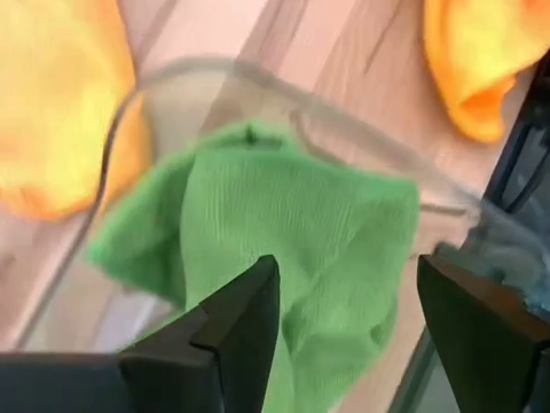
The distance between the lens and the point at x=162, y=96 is 21 cm.
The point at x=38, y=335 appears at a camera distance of 20 cm.
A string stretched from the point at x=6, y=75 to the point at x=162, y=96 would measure 7 cm.
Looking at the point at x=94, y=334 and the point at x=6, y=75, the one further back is the point at x=94, y=334.
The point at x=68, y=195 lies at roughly 20 cm from the camera.
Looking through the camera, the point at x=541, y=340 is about 5 cm away.
